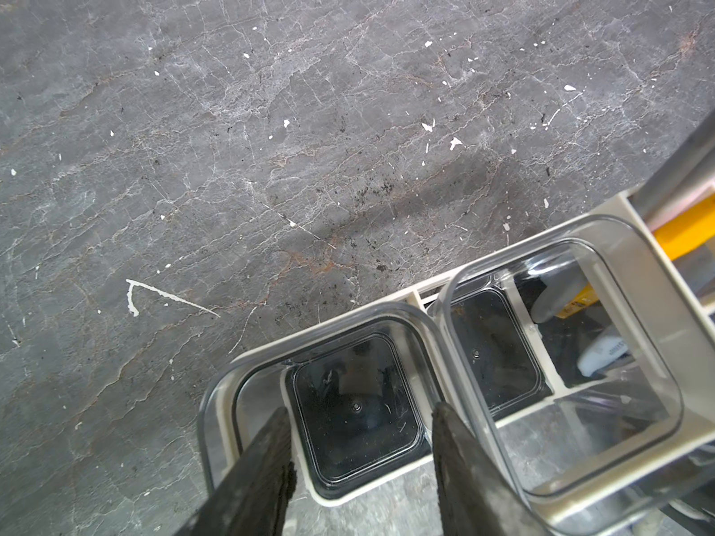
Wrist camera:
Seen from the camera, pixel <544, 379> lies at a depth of 197 millimetres.
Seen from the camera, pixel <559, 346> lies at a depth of 200 millimetres.
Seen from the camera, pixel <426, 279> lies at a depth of 211 millimetres.
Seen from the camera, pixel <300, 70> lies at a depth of 241 millimetres.
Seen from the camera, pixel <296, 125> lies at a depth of 232 millimetres.
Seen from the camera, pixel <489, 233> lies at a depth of 218 millimetres.
